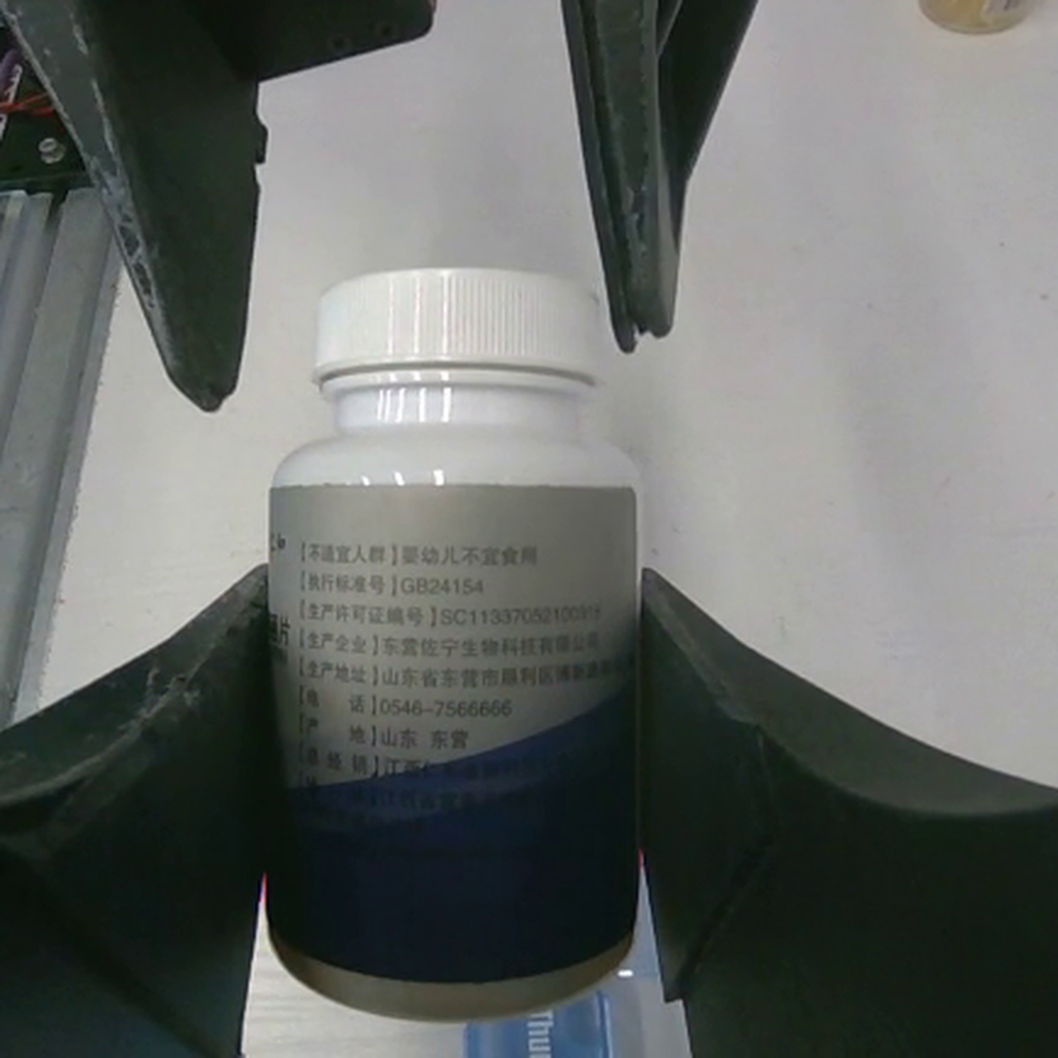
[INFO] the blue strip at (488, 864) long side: 4.6 centimeters
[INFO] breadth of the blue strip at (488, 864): 2.5 centimeters
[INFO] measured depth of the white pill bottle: 10.5 centimeters
